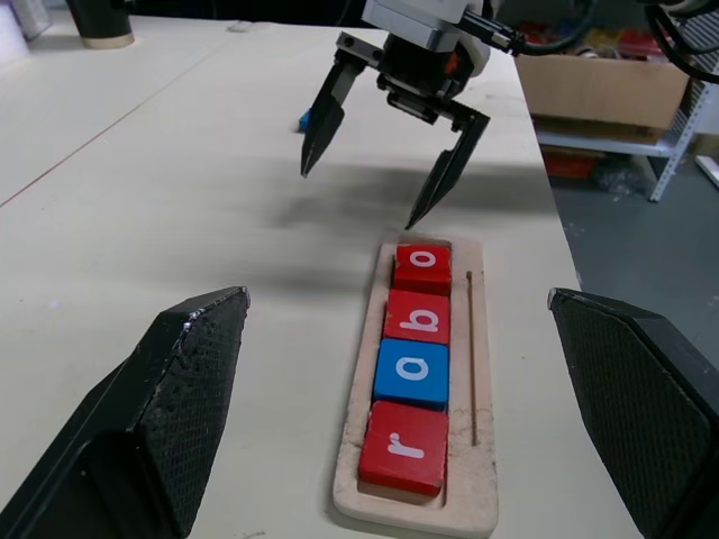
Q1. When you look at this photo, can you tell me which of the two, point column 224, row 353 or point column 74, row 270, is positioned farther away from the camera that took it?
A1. point column 74, row 270

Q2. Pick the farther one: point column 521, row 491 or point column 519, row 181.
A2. point column 519, row 181

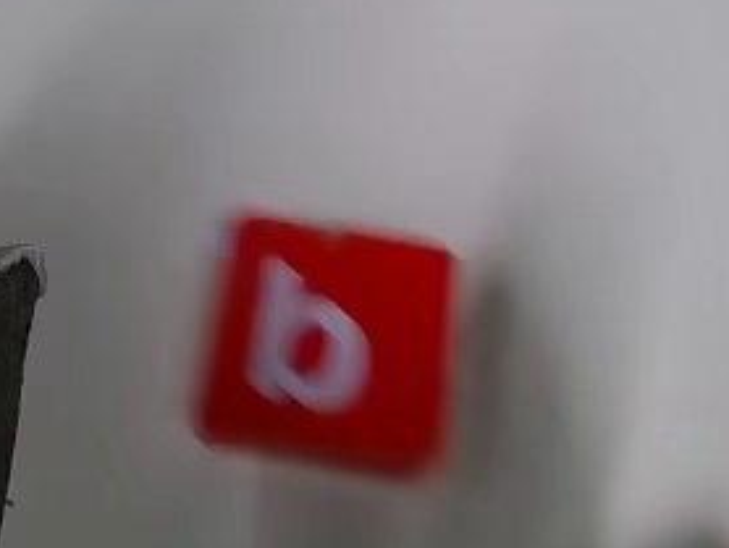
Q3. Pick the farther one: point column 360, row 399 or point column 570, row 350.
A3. point column 570, row 350

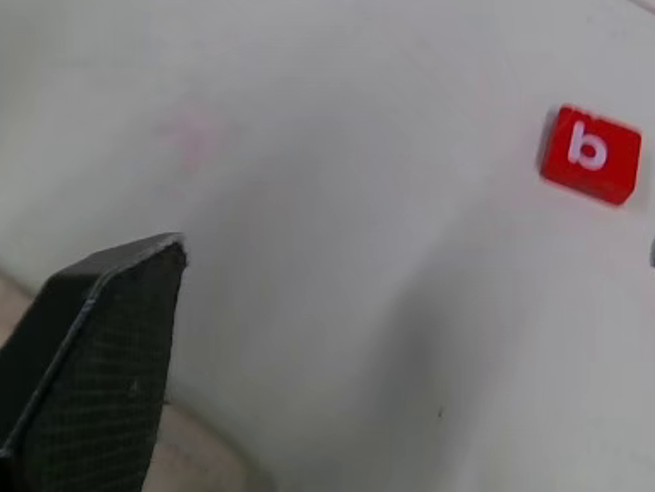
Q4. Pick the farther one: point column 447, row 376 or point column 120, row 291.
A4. point column 447, row 376

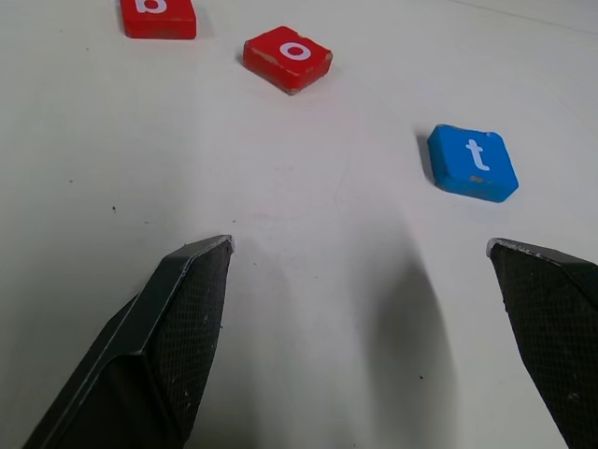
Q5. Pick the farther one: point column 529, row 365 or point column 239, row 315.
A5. point column 239, row 315

